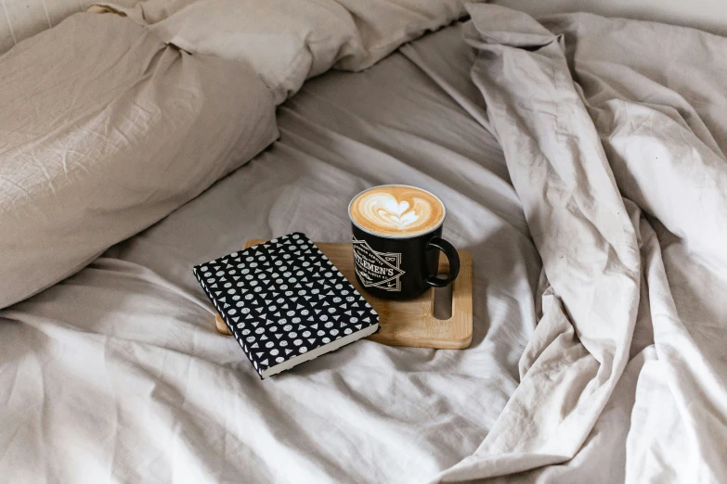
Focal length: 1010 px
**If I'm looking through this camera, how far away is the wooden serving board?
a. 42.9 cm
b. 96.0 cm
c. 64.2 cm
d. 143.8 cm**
b

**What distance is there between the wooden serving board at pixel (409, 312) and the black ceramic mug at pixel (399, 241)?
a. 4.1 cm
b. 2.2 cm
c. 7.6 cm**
c

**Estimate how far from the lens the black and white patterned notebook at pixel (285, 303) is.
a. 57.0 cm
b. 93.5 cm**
b

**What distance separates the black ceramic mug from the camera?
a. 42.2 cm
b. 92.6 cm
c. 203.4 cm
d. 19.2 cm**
b

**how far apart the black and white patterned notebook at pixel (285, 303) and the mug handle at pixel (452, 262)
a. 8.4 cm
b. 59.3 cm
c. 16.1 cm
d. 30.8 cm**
c

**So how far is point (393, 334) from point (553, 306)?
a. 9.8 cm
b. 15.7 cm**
b

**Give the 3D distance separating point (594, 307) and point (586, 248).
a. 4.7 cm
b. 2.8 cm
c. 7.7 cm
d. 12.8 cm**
c

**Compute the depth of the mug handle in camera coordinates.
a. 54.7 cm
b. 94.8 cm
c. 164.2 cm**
b

